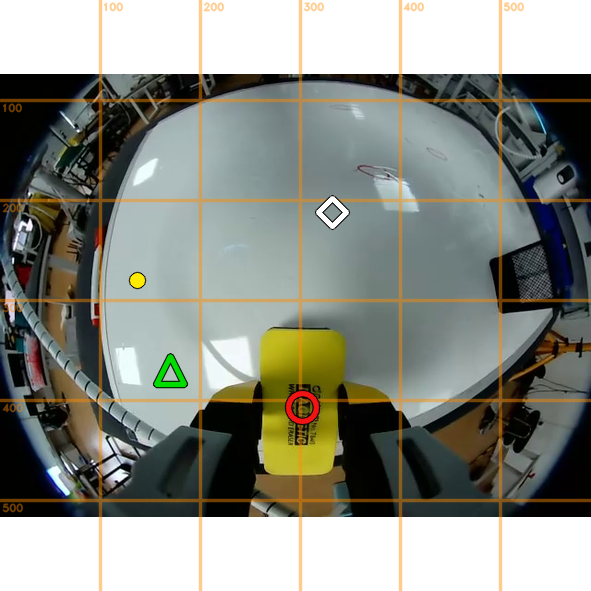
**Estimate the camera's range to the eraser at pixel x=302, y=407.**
About 0.09 meters.

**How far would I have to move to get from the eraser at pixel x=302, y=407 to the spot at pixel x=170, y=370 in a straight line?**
About 0.13 meters.

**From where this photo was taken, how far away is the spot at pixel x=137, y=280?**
About 0.15 meters.

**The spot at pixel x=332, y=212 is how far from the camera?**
About 0.16 meters.

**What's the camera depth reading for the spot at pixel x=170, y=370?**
About 0.14 meters.

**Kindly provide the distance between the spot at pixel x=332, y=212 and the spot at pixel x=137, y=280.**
About 0.21 meters.

